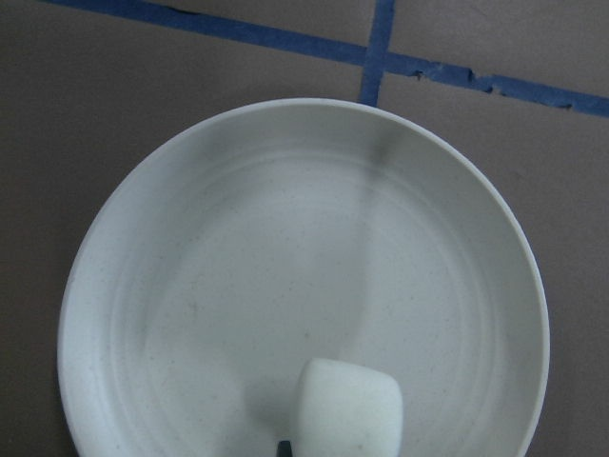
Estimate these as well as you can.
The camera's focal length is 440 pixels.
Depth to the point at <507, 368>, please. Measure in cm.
19.4 cm or so.
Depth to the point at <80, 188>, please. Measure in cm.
20.7 cm or so.
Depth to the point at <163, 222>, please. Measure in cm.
19.5 cm or so.
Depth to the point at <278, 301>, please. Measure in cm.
20.3 cm or so.
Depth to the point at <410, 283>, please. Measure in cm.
20.5 cm or so.
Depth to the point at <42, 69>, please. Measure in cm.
20.9 cm or so.
